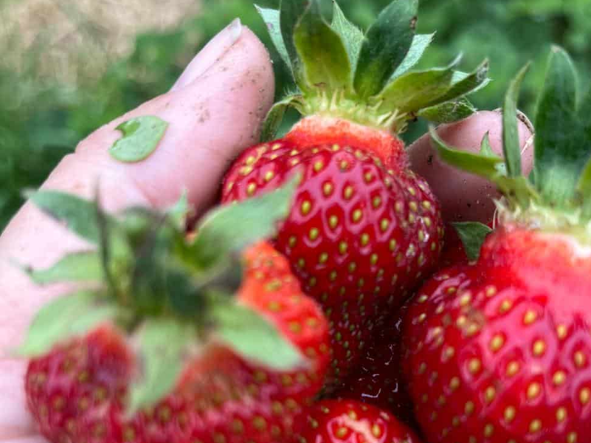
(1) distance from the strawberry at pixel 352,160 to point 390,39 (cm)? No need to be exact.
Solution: 2
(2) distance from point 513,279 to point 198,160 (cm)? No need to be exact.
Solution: 7
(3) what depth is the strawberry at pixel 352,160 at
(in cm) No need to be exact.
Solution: 22
